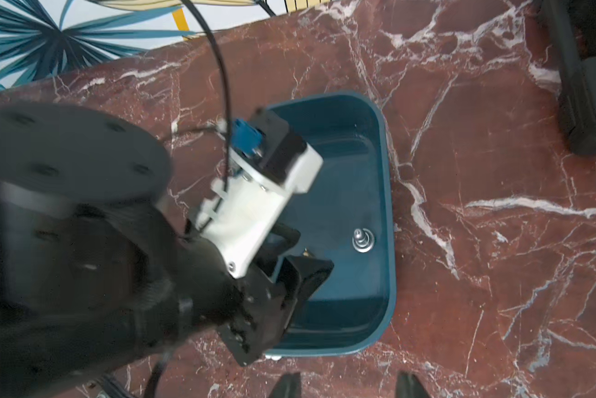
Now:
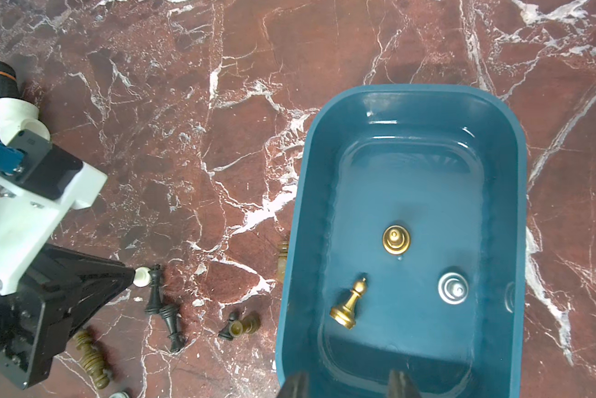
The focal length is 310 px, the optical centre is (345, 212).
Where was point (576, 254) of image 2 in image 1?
[450, 198]
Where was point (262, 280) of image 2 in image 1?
hidden
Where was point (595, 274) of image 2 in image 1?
[465, 209]
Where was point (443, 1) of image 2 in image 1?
[337, 43]
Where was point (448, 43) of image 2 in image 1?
[343, 70]
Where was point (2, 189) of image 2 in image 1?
moved
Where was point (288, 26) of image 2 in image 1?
[228, 79]
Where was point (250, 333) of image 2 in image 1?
hidden
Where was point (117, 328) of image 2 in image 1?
hidden
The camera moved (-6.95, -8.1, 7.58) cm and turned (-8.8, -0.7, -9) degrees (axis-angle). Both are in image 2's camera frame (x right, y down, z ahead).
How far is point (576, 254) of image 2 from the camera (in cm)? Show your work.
Same point in image 1: (450, 198)
Lens distortion: small
Corrected for the turn = (450, 198) rotated by (8.8, 0.7, 9) degrees = (461, 167)
Disparity in x = 461 - 576 = -115 px
Pixels from centre = 461 - 345 = 116 px
Depth = (focal length * move right - pixels from centre * move ahead) / disparity = (310 * (-6.95) - 116 * 7.58) / (-115) = (-2154.5 - 879.28) / (-115) = -3033.78 / (-115) = 26.4 cm
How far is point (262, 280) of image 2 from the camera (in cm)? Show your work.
Same point in image 1: hidden, so can't triangulate
Depth by eye ~ 31.2 cm
